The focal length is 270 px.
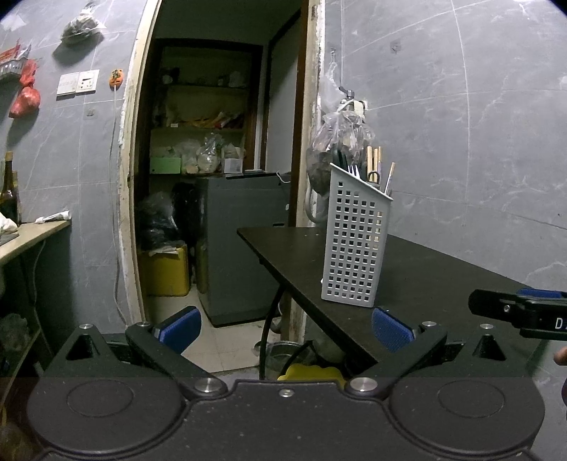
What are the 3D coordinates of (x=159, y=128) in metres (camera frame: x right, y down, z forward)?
(-1.064, -0.964, 1.857)

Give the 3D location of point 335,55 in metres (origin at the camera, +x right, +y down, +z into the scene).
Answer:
(0.218, -0.856, 0.958)

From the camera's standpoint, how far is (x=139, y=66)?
70.1 cm

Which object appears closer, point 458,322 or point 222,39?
point 458,322

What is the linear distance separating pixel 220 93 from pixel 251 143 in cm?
54.5

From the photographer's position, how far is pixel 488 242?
1.683 feet

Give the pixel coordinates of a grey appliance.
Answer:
[241,241]

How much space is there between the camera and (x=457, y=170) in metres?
0.584

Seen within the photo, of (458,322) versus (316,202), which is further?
(316,202)

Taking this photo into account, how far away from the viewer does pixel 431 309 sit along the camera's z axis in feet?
1.095

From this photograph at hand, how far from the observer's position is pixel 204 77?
6.202ft

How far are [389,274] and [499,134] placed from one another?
0.460 m

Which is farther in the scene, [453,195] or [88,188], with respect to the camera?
[88,188]

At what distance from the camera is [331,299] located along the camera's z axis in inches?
13.52

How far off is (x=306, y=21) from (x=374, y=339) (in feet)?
4.455

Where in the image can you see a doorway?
(220, 177)

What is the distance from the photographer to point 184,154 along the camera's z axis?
2024 millimetres

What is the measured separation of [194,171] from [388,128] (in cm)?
171.4

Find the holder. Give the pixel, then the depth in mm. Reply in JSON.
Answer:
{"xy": [356, 241], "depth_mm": 315}

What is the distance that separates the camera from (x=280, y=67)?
5.552 ft
